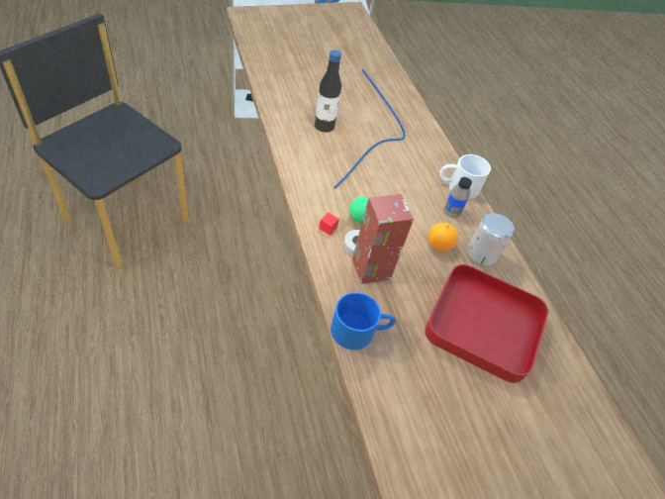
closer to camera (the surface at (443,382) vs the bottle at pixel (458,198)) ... the surface at (443,382)
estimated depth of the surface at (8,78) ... 1.76m
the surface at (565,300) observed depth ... 2.46m
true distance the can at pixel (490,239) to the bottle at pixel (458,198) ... 0.15m
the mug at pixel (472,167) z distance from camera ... 1.42m
